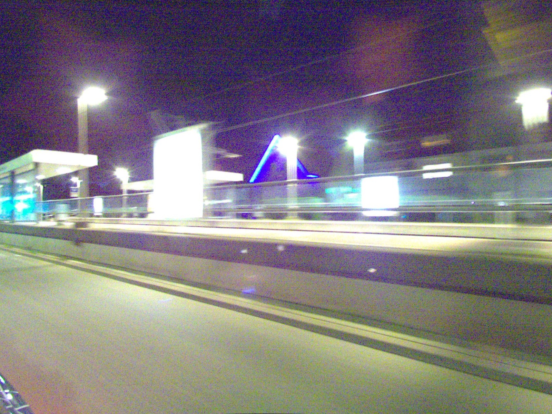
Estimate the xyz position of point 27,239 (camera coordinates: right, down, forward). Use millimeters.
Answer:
(-9895, 1245, 13468)

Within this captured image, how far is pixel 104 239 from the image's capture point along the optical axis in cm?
894

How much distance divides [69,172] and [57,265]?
829 centimetres

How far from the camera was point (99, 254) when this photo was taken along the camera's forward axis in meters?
9.34

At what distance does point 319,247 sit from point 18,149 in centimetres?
8369

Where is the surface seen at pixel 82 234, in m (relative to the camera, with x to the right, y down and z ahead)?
(-5.61, 0.77, 9.83)

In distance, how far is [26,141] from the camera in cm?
6950

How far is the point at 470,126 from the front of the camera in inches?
1312

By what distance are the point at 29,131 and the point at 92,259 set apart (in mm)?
78254

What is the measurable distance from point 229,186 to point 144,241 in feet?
9.10

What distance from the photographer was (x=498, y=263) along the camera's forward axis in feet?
11.0

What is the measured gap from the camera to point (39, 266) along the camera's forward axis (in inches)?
376

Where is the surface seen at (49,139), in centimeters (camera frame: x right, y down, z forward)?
(-3868, -1126, 5765)

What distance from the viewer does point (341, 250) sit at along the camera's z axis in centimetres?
445

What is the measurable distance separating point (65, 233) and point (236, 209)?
762 cm

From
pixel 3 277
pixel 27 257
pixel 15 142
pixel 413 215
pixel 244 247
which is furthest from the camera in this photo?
pixel 15 142

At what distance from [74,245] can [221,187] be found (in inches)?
261

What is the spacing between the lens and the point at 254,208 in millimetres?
5747

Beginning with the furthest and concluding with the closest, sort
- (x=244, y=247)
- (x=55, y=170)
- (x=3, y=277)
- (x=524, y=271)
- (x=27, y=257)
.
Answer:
(x=55, y=170), (x=27, y=257), (x=3, y=277), (x=244, y=247), (x=524, y=271)

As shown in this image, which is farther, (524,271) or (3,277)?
(3,277)

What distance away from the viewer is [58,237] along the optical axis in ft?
36.2

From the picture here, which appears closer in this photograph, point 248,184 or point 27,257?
point 248,184

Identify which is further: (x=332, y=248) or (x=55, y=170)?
(x=55, y=170)
